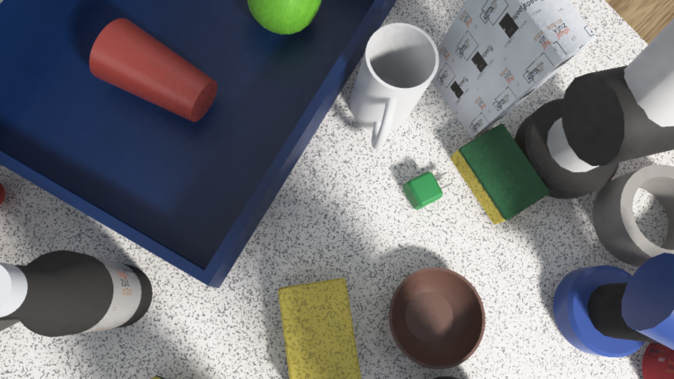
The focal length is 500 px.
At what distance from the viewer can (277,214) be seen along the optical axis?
20.53 inches

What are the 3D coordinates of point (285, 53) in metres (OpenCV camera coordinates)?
(-0.057, -0.150, 0.559)

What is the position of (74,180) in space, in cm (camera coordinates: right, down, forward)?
(-26.3, -0.9, 50.6)

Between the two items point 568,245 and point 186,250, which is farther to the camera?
point 568,245

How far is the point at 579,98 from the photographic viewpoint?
44.4 cm

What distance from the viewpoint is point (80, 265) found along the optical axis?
1.144 ft

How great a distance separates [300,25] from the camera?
0.522 m

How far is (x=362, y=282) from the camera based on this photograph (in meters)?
0.515

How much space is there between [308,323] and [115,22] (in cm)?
33.9

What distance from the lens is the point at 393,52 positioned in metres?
0.506

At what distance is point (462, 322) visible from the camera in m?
0.506

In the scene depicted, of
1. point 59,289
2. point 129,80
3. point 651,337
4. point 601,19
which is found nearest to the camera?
point 59,289

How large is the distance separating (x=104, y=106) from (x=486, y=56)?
15.17 inches

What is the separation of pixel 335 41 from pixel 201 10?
0.153 m

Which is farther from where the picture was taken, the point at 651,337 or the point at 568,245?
the point at 568,245

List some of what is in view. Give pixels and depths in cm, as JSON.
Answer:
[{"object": "sponge", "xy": [499, 174], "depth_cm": 51.8}, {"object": "box", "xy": [505, 56], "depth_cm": 43.4}, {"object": "cup", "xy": [150, 70], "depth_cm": 47.6}]

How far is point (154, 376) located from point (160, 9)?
0.383m

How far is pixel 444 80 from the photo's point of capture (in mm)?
544
